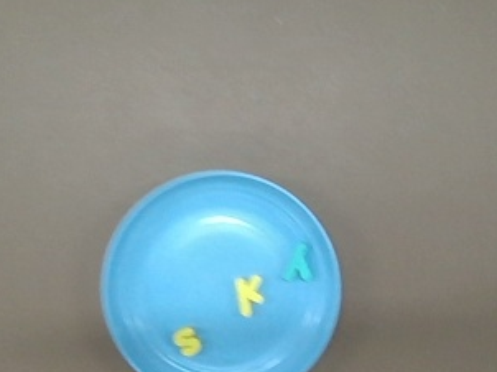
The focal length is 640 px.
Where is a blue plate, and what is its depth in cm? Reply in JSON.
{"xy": [221, 269], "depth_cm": 54.6}
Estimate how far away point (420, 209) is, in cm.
54.4
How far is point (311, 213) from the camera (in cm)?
54.6
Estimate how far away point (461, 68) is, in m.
0.533
